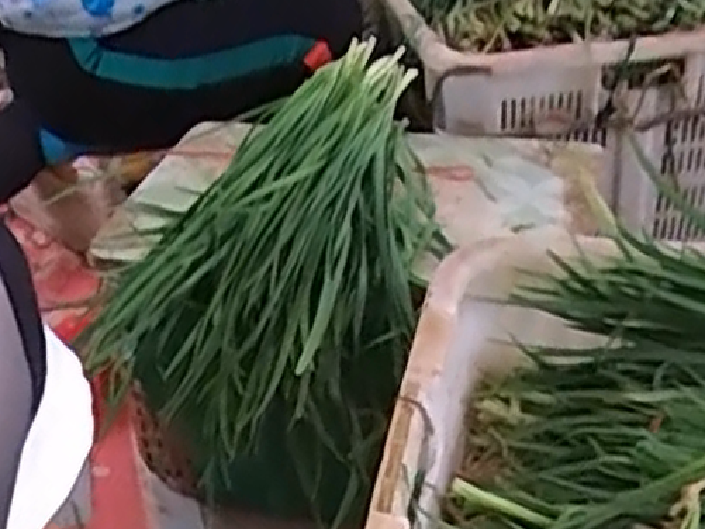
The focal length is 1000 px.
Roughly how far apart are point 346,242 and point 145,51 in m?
0.518

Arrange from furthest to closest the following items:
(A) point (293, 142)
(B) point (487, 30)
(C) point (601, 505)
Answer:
1. (B) point (487, 30)
2. (A) point (293, 142)
3. (C) point (601, 505)

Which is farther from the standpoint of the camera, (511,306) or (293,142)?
(293,142)

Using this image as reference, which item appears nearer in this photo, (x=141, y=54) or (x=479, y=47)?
(x=479, y=47)

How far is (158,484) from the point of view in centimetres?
107.6

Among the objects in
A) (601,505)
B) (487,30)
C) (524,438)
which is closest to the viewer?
(601,505)

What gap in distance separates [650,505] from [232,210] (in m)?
0.440

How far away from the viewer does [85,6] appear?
1.223 metres

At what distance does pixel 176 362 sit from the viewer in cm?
84.2

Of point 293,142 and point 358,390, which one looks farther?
point 293,142

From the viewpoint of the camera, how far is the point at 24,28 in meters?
1.251

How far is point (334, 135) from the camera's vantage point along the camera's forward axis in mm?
955

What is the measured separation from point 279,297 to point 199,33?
1.719ft

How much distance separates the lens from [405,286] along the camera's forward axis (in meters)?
0.841

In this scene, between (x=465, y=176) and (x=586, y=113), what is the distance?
0.191m

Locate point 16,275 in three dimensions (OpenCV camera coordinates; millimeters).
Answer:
(-72, 2, 215)

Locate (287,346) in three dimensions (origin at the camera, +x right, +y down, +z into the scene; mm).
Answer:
(-53, 67, 814)

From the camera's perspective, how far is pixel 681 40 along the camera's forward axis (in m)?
1.064

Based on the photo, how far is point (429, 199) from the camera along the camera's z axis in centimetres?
96.6

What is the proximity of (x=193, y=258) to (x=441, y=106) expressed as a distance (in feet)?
1.192

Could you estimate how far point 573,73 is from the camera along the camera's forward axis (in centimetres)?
105.7

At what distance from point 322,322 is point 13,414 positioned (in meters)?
0.597

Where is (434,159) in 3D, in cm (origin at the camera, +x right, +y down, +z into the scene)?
(8.5, -10.9, 103.7)
